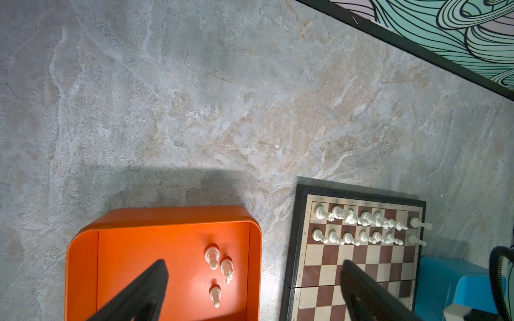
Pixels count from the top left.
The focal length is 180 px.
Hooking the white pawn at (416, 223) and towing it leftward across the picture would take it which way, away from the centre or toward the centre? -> Toward the centre.
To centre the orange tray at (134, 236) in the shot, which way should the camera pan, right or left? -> Left.
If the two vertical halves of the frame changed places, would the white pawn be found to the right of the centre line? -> No.
